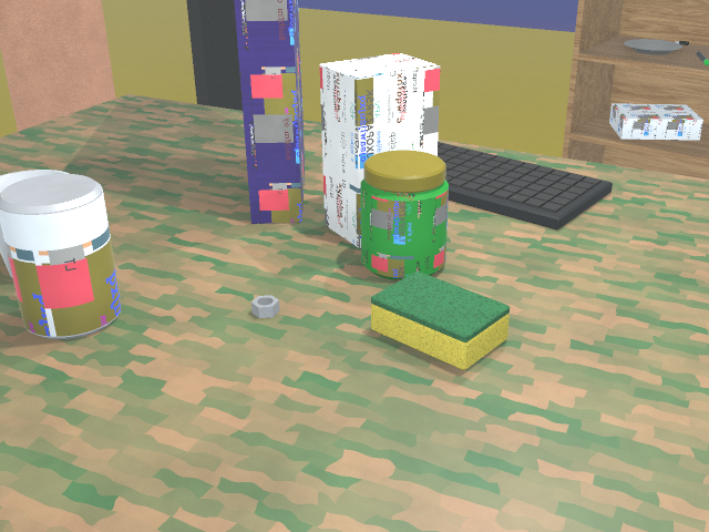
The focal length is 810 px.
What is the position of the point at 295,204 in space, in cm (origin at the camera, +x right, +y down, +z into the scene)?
(-5.9, -6.2, 82.2)

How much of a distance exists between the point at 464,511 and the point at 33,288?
1.174 ft

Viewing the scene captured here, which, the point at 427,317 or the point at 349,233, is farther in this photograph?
the point at 349,233

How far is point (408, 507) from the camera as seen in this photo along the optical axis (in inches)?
18.33

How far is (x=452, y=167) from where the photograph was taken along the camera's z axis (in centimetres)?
92.7

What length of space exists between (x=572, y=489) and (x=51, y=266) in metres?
0.394

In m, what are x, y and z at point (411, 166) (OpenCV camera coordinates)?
(0.049, -0.084, 0.690)

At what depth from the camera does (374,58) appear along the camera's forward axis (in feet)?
2.532

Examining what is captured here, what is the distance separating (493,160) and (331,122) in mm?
264

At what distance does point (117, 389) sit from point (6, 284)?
21.1cm

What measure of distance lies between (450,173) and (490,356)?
34.9cm

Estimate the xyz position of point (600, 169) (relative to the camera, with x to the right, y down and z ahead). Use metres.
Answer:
(0.296, -0.117, 0.966)

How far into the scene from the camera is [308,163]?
39.09 inches

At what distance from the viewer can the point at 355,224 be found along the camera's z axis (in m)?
0.769

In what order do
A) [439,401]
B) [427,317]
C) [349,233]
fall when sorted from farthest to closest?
[349,233] → [427,317] → [439,401]

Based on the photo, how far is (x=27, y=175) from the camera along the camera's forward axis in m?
0.745

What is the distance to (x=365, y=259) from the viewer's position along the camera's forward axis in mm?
724

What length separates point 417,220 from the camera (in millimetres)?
683

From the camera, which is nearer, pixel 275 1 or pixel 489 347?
pixel 489 347

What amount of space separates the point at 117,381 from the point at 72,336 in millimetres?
74

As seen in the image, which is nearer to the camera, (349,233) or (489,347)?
(489,347)

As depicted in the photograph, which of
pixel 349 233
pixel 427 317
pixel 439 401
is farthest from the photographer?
pixel 349 233

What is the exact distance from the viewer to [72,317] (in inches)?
24.66
